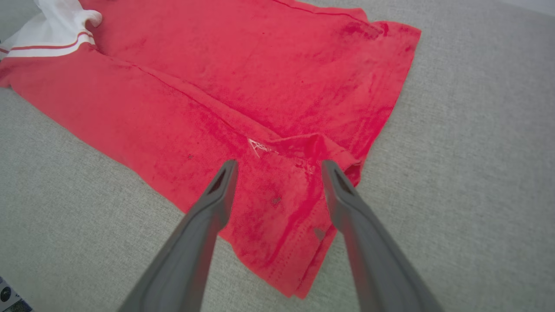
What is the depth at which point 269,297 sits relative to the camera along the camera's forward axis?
0.139 metres

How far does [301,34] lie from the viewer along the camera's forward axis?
209 millimetres

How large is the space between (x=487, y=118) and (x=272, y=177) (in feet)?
0.598

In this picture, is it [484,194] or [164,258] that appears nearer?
[164,258]

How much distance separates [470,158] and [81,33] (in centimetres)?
37.8

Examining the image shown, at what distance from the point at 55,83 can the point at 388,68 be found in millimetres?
323

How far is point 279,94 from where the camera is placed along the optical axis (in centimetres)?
18.3

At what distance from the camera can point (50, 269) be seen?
16.7cm

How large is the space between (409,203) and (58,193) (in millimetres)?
289

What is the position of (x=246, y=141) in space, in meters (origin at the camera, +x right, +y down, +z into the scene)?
(-0.023, -0.008, 0.163)

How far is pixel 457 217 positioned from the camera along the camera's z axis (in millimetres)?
143

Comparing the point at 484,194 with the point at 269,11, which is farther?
the point at 269,11

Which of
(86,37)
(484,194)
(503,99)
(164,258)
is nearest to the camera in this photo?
(164,258)

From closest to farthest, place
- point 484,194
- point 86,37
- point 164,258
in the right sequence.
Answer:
1. point 164,258
2. point 484,194
3. point 86,37

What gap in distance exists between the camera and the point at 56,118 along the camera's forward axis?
196mm

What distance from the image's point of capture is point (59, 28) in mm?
228

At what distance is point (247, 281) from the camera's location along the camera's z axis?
0.469ft

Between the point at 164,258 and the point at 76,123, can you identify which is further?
the point at 76,123

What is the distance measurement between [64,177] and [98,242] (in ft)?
0.234

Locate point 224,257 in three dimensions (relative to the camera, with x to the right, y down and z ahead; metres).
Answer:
(-0.037, 0.075, 0.148)

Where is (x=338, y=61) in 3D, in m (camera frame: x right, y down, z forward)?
(0.056, -0.082, 0.192)

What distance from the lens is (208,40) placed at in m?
0.217

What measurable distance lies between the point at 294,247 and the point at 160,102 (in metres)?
0.163
